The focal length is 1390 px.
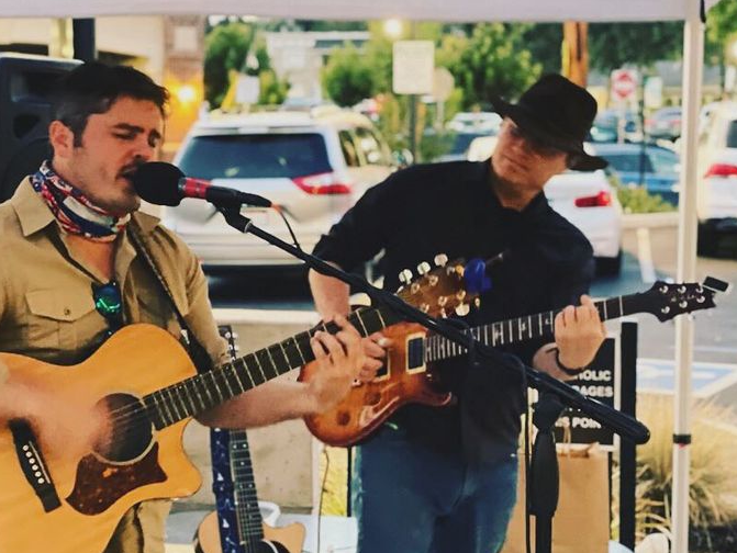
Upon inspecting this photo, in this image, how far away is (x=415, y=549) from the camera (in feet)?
11.6

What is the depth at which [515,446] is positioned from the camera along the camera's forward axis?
11.9 ft

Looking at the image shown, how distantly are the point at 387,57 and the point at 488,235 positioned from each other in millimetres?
30967

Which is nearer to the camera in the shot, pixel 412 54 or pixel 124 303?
pixel 124 303

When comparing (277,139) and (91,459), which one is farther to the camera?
(277,139)

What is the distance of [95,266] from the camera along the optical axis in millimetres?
2835

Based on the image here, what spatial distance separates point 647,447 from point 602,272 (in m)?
9.26

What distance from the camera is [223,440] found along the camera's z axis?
419 centimetres

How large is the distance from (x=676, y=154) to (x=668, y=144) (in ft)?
6.37

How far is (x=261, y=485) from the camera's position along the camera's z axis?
585cm

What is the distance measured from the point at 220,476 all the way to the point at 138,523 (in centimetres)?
137

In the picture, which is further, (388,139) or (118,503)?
(388,139)

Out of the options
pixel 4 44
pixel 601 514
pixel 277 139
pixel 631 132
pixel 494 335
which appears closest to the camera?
pixel 494 335

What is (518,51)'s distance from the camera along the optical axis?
111 feet

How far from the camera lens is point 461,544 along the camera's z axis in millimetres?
3653

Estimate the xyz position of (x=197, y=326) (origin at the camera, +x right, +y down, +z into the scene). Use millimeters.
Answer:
(-375, 110, 3029)

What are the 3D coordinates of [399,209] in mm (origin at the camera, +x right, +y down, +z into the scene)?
(81, -180, 3707)

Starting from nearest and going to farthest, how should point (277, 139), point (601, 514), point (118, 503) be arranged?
point (118, 503)
point (601, 514)
point (277, 139)

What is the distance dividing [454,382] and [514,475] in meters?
0.33

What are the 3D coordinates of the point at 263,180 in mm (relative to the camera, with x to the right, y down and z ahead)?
(-989, -902, 13005)

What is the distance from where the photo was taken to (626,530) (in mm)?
5105

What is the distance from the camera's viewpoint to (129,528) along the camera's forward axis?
9.11 feet

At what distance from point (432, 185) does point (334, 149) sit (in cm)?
957
